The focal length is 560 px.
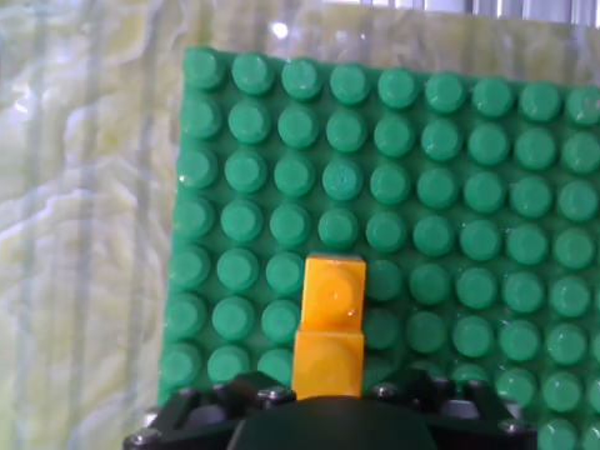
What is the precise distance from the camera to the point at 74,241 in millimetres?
489

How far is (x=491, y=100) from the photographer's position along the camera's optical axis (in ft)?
1.139

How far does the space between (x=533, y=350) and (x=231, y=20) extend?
0.347 meters

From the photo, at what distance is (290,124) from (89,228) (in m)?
0.228

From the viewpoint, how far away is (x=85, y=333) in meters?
0.490

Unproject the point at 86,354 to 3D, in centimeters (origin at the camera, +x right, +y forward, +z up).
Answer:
(-17.8, 49.1, -10.8)

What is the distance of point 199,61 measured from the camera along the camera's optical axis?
0.346 metres

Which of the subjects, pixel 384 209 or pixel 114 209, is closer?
pixel 384 209

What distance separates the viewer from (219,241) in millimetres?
356

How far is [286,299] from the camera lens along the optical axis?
0.350 m

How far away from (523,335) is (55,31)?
43.7 centimetres

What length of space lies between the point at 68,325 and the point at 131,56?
9.11 inches

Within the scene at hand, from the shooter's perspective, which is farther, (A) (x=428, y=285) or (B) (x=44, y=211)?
(B) (x=44, y=211)

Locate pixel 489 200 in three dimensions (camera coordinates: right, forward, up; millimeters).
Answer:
(118, 346, 15)

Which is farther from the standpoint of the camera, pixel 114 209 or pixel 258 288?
pixel 114 209

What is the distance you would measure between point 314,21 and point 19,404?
401 mm

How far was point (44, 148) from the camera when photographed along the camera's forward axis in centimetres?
49.0

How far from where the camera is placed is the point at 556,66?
17.51 inches

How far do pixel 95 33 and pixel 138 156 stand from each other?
110mm

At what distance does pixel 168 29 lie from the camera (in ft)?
1.594

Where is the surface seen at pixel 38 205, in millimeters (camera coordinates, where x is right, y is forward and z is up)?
(-217, 489, 16)
